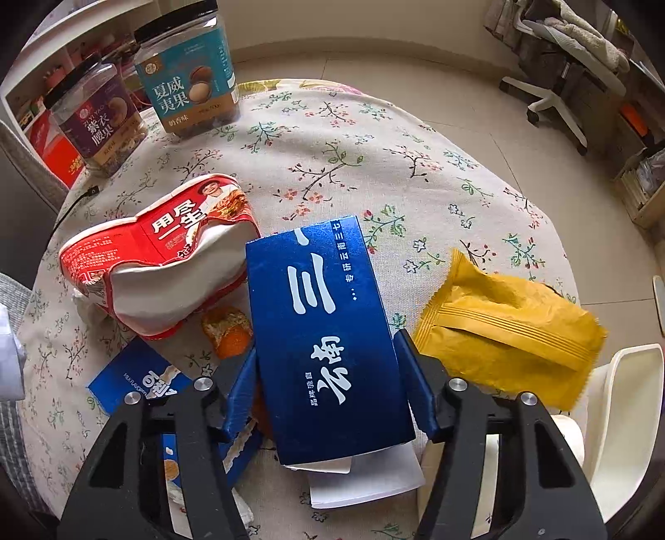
Prompt: Depth of the spot at pixel (513, 213) from the viewer?
Response: It's about 6.8in away.

Prompt: Depth of the spot at pixel (259, 136) from the viewer?
Response: It's about 8.3in away.

Prompt: Depth of the spot at pixel (169, 344) from the viewer?
Response: It's about 5.5in away.

Prompt: Depth of the spot at pixel (135, 262) from the viewer?
Response: It's about 3.4in away.

Prompt: Depth of the spot at pixel (415, 150) from the viewer?
Response: It's about 8.4in away.

Prompt: Depth of the spot at pixel (340, 214) from the viewer?
Response: It's about 6.9in away.

